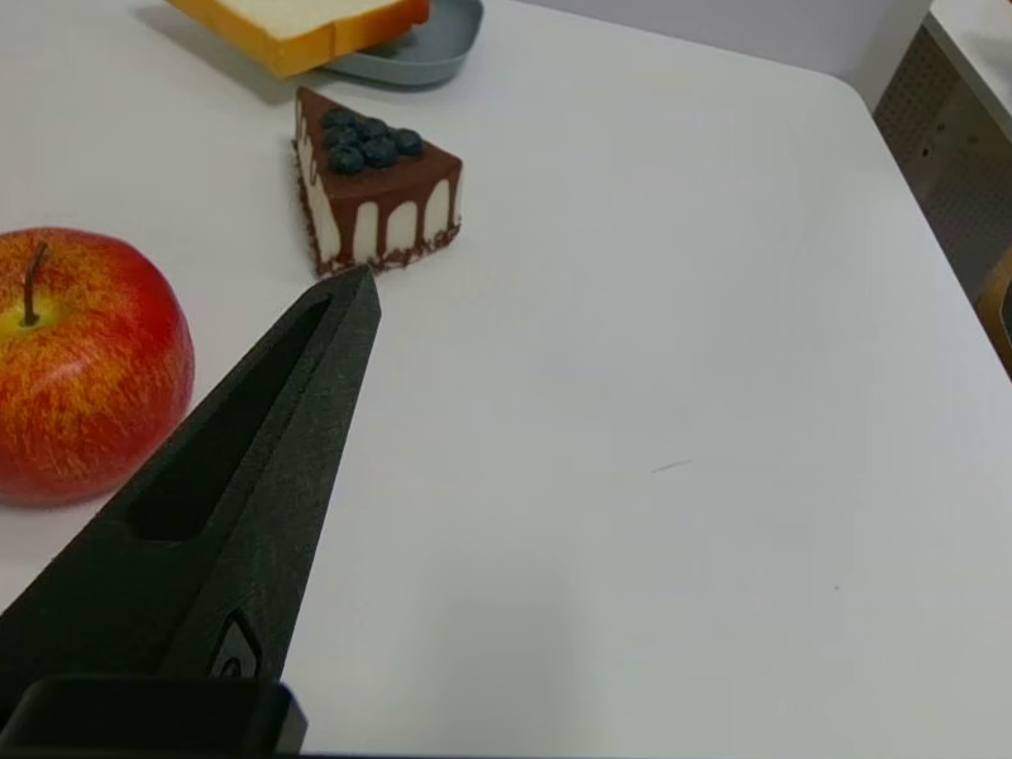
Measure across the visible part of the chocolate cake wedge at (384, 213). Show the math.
Actual size ≈ 6.6 cm
Edges: (373, 117), (391, 267)
Size in pixels = √((391 - 373)² + (267 - 117)²) = 151 px
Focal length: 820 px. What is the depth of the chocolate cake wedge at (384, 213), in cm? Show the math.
Distance = focal length · actual size / size in pixels = 820 · 6.6 / 151 = 35.8 cm
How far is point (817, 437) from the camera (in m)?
0.371
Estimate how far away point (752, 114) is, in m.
0.579
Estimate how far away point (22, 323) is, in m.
0.233
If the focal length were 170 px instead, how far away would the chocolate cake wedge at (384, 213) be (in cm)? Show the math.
Distance = focal length · actual size / size in pixels = 170 · 6.6 / 151 = 7.4 cm
